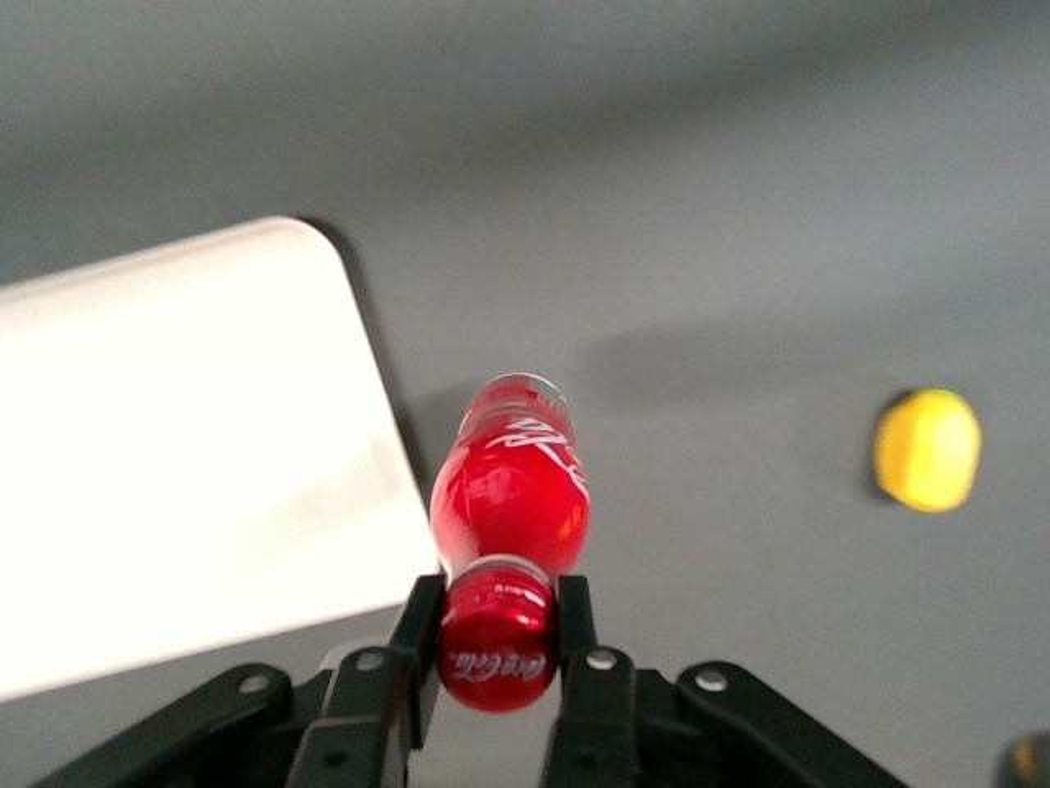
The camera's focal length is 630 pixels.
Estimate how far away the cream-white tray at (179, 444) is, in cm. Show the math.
Real size ≈ 27.0 cm
Edge pixels: (126, 258), (221, 644)
Size in the image = √((221 − 126)² + (644 − 258)²) = 398 px
Distance from the camera = focal length × real size ÷ size in the image = 630 × 27.0 ÷ 398 = 42.7 cm
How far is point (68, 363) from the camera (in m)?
0.39
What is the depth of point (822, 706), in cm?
50.0
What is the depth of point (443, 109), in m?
0.36
